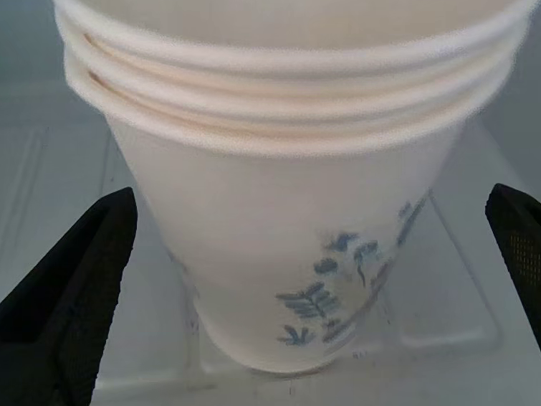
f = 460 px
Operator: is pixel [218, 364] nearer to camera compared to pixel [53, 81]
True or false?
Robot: True
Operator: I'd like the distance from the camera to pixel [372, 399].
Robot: 0.138 m
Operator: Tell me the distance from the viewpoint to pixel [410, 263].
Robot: 0.173 m
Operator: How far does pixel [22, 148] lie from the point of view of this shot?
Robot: 0.218 m
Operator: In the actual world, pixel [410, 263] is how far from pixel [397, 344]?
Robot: 0.034 m
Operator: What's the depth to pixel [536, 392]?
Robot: 0.140 m
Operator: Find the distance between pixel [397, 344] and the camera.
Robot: 0.150 m
